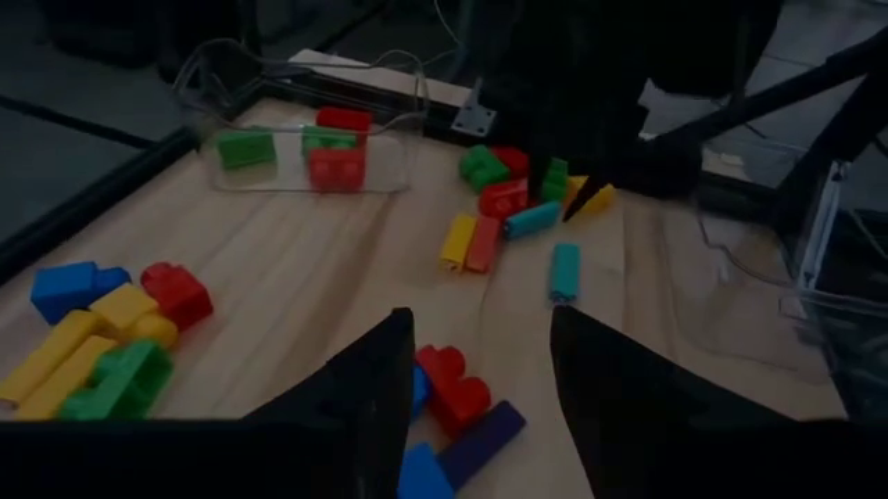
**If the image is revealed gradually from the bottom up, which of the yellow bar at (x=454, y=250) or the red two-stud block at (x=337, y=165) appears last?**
The red two-stud block.

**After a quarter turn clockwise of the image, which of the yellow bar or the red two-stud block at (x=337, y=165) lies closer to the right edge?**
The red two-stud block.

